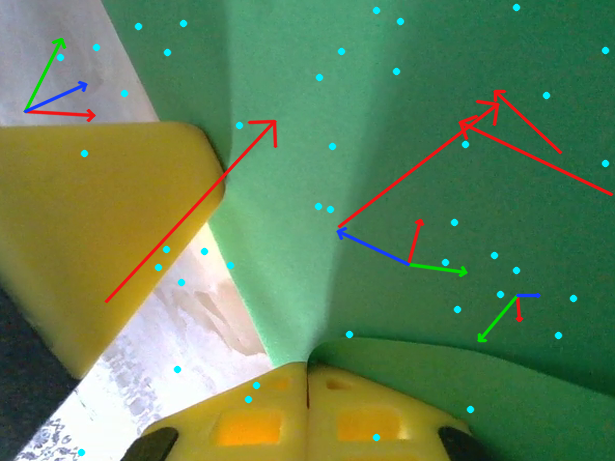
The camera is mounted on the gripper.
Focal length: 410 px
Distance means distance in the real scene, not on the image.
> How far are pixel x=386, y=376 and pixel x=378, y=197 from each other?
3.5 centimetres.
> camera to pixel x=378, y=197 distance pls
6.1 centimetres.
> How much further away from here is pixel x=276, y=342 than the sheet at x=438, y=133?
5.5 centimetres.
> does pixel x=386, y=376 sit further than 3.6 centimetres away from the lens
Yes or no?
Yes.
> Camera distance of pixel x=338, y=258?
7.4 centimetres.
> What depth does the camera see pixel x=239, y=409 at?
7.0 centimetres.
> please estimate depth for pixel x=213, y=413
6.8 centimetres.
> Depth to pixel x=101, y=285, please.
5.4 centimetres.
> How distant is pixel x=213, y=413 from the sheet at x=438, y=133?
5.6 centimetres.
